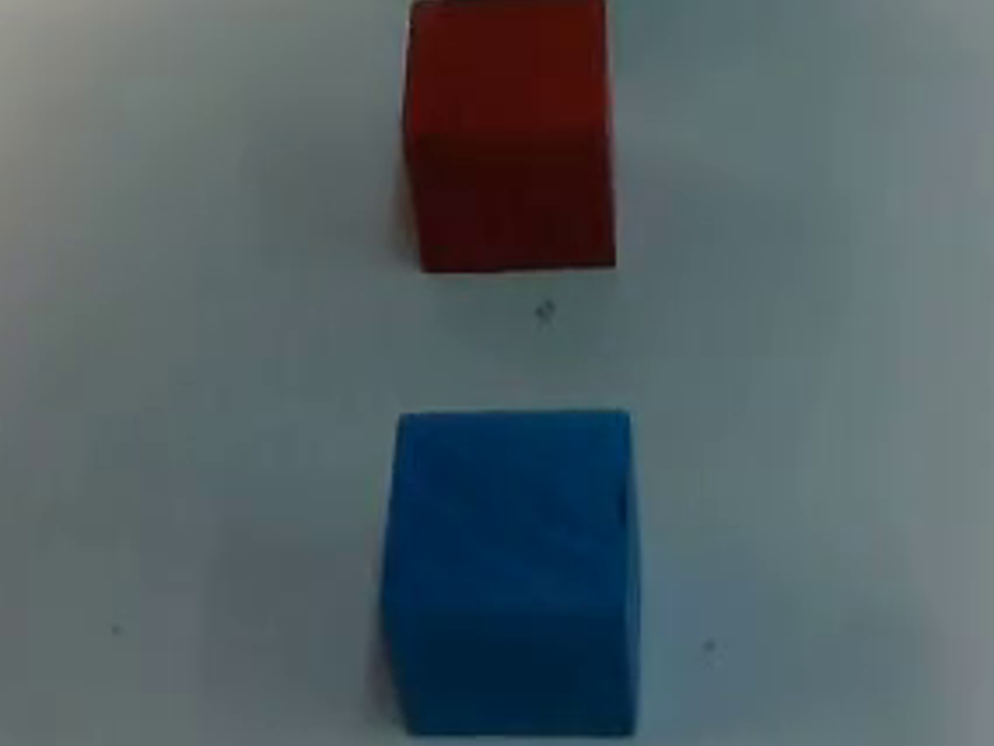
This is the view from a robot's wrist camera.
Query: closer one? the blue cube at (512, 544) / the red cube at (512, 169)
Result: blue cube
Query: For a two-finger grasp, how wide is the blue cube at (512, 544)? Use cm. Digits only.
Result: 5.0
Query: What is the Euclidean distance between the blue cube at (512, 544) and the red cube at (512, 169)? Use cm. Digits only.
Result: 12.4
